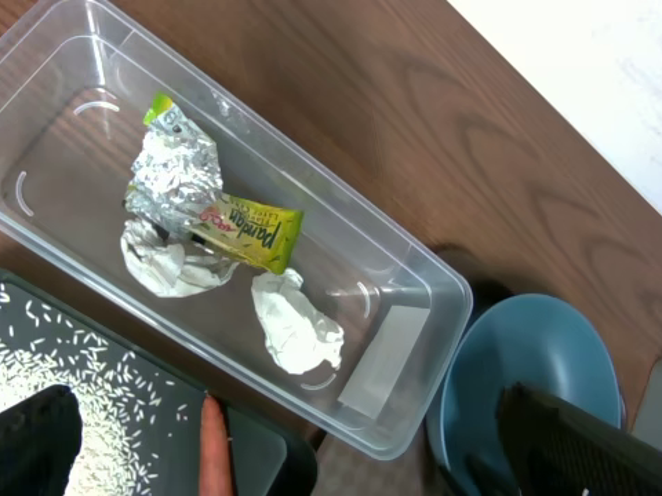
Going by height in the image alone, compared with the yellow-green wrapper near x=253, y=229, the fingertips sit lower.
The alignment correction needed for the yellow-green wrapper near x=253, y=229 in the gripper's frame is 2.3 centimeters to the left and 5.7 centimeters down.
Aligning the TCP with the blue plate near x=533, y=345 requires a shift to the right.
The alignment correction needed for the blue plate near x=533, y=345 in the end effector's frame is 24.1 centimeters to the right and 20.3 centimeters down.
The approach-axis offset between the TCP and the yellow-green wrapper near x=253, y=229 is 22.5 centimeters.
